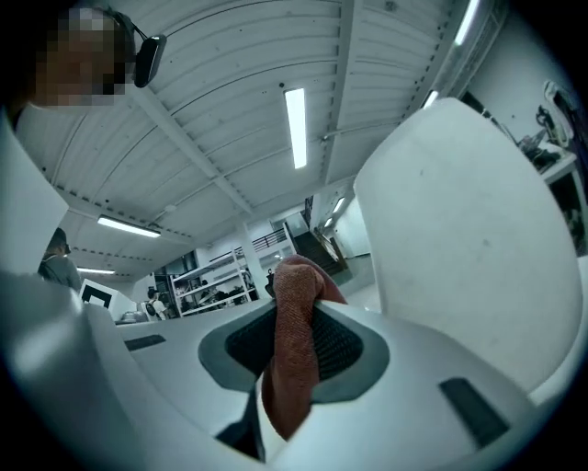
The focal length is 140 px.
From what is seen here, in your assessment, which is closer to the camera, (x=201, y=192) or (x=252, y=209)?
(x=201, y=192)

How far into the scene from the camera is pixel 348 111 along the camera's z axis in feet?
5.822

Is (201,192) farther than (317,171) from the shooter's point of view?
No

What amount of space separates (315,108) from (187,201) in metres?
2.703

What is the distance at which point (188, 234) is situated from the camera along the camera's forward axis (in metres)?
3.223

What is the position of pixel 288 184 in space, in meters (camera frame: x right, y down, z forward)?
(-0.146, -1.157, 3.208)

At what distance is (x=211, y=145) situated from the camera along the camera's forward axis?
1.556 metres

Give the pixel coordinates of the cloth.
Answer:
(294,350)

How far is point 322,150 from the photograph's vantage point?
2.505m

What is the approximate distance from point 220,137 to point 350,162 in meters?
2.962

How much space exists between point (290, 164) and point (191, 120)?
1.845 metres

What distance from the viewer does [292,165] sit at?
262.5cm

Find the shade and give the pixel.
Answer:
[459, 248]

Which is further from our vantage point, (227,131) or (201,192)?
(201,192)

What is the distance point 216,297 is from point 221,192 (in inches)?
91.28

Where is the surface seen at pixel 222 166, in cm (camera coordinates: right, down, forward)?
(-116.1, -107.4, 196.0)

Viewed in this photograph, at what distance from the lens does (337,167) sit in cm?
318.0

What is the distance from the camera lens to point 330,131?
2018 millimetres

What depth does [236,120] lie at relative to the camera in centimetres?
139.7
